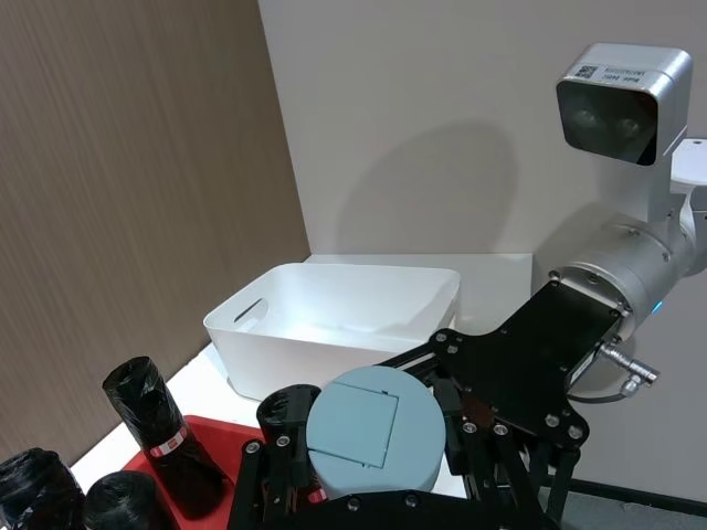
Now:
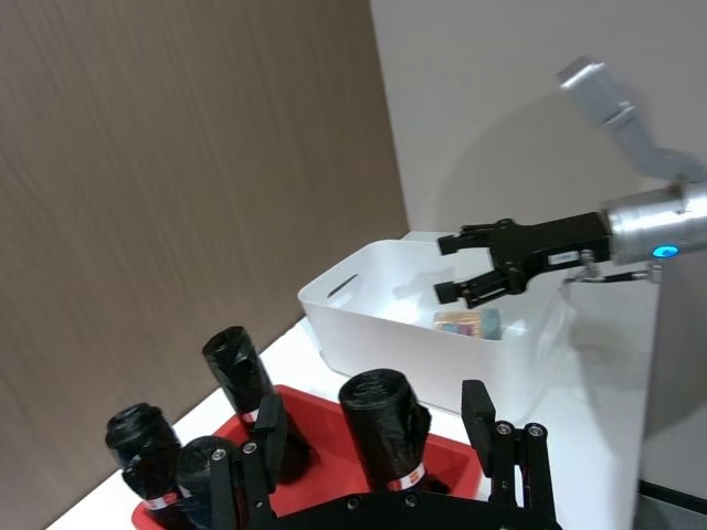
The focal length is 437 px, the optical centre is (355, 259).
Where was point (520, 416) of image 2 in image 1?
hidden
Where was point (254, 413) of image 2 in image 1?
[163, 446]
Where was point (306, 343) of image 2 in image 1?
[211, 371]
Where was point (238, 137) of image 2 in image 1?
[132, 160]
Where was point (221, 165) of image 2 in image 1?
[114, 189]
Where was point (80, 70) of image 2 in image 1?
out of view
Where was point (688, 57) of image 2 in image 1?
[539, 103]
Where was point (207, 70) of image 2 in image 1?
[97, 90]
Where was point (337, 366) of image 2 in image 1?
[245, 391]
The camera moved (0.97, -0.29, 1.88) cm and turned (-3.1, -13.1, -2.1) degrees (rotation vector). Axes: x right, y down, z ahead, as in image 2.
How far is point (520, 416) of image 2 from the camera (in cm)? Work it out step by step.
Same point in image 1: hidden, so can't triangulate
Estimated depth ≈ 44.8 cm
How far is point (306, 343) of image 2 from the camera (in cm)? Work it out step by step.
Same point in image 1: (211, 371)
Lens distortion: small
Without the rotation = (211, 371) rotated by (3.1, 13.1, 2.1) degrees = (313, 338)
Parallax in x = 313 − 306 = 7 px, too small to triangulate
Estimated depth ≈ 66.2 cm
